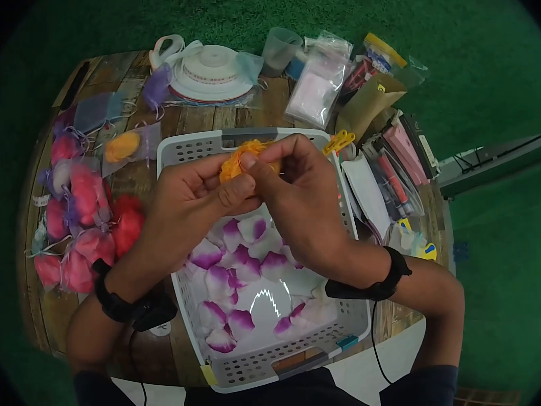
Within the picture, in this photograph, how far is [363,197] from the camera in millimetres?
361

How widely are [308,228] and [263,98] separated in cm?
34.2

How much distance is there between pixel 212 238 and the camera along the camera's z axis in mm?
293

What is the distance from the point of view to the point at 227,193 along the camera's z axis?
16.6 cm

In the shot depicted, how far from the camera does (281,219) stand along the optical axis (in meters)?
0.174

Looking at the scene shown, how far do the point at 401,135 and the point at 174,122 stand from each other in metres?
0.443

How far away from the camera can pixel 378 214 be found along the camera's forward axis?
37.3 centimetres

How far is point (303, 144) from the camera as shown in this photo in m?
0.192

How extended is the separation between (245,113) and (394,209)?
1.239 ft

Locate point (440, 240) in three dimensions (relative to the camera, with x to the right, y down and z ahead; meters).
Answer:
(0.558, 0.120, 0.508)

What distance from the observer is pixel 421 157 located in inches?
13.40

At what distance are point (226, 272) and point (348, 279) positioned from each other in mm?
163

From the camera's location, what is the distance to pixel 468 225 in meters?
1.437

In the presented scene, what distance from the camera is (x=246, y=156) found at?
19.5 cm

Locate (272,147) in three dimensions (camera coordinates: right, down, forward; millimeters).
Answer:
(2, -53, 195)

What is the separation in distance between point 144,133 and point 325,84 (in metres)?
0.372

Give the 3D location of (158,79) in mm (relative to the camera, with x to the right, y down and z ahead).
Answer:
(-206, -225, 289)

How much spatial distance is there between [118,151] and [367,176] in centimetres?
44.8
